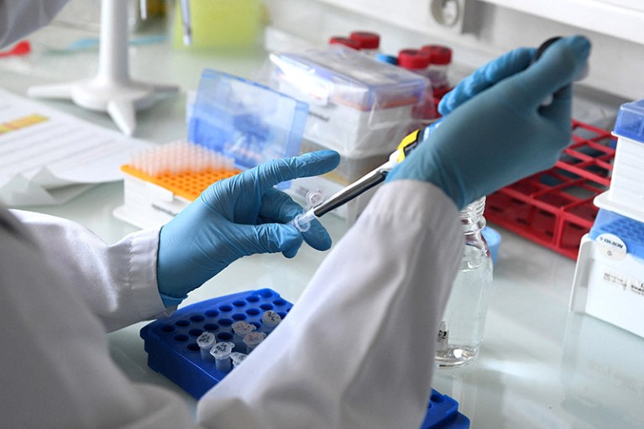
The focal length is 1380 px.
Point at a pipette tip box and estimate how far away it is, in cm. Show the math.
Position in the image: (218, 133)
Endpoints: (114, 215), (287, 96)
Span in pixels = sqrt((287 - 114)^2 + (215 - 96)^2) = 210 px
Actual span: about 20.0 cm
Distance from the camera = focal length * actual span / span in pixels = 1380 * 20.0 / 210 = 131.4 cm
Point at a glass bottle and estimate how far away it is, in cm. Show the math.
Position in the image: (468, 294)
Endpoints: (456, 366), (483, 198)
Span in pixels = sqrt((483 - 456)^2 + (366 - 198)^2) = 170 px
Actual span: about 13.2 cm
Distance from the camera = focal length * actual span / span in pixels = 1380 * 13.2 / 170 = 107.2 cm
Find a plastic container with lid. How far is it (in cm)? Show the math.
Position in the image: (351, 97)
Endpoints: (272, 67), (415, 122)
Span in pixels = sqrt((415 - 272)^2 + (122 - 67)^2) = 153 px
Actual span: about 14.4 cm
Distance from the camera = focal length * actual span / span in pixels = 1380 * 14.4 / 153 = 129.9 cm
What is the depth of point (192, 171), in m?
1.269
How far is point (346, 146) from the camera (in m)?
1.278
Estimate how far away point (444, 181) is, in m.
0.846
